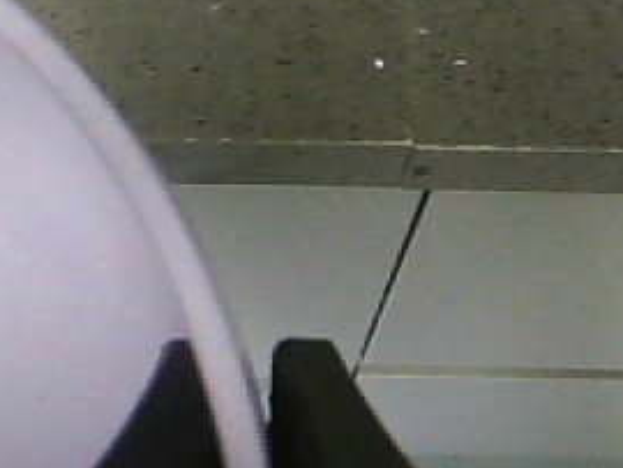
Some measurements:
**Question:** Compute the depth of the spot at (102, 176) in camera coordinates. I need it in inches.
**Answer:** 5.3 inches.

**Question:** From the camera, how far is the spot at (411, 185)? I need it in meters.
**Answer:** 0.468 meters.

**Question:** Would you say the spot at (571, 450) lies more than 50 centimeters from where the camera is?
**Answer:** Yes.

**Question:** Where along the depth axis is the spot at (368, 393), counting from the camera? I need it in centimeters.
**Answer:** 77.6 centimeters.

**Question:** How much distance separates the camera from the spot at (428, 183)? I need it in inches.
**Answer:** 18.3 inches.

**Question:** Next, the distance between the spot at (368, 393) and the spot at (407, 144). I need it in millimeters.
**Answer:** 372 millimeters.

